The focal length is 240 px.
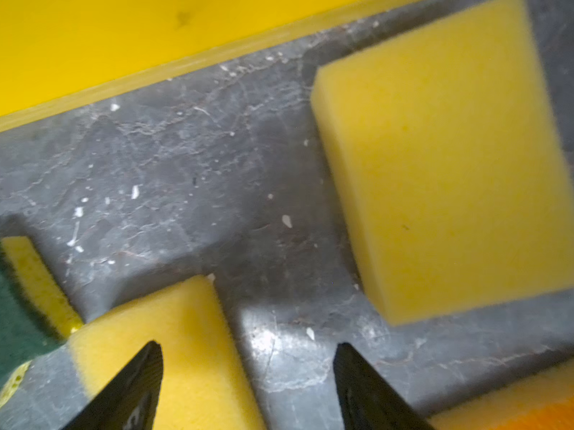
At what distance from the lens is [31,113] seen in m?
0.112

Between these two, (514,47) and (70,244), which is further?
(70,244)

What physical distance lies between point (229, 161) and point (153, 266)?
0.070 metres

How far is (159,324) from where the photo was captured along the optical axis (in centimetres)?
10.4

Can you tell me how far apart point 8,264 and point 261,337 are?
139 millimetres

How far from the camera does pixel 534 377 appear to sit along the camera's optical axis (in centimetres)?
13.4

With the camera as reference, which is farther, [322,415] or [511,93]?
[322,415]

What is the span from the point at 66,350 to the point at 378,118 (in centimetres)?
20.6

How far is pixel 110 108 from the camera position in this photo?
119 millimetres

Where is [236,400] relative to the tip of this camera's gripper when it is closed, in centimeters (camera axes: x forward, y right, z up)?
(1.5, -1.0, -3.0)

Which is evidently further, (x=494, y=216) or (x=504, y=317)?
(x=504, y=317)

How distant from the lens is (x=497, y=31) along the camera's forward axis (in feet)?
0.340

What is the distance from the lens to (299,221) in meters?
0.127

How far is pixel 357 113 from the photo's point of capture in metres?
0.103

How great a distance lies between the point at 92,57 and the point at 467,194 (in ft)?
0.590

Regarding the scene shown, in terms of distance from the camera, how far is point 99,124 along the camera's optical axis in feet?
0.394

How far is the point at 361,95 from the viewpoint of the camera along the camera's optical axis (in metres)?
0.102

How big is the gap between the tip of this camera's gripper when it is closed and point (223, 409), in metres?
0.038

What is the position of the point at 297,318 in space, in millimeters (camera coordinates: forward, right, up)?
(130, 4, -51)

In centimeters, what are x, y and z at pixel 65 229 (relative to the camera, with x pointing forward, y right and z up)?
(12.3, -13.0, -0.8)

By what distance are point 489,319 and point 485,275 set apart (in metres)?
0.040

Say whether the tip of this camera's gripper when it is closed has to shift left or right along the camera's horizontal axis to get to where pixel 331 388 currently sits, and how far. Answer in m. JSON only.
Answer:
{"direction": "right", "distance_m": 0.036}

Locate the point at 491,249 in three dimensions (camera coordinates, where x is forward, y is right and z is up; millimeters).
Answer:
(108, 79, -13)

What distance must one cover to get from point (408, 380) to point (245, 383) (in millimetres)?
83

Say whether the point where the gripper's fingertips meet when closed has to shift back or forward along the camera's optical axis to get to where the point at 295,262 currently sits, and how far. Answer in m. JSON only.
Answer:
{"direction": "forward", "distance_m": 0.034}
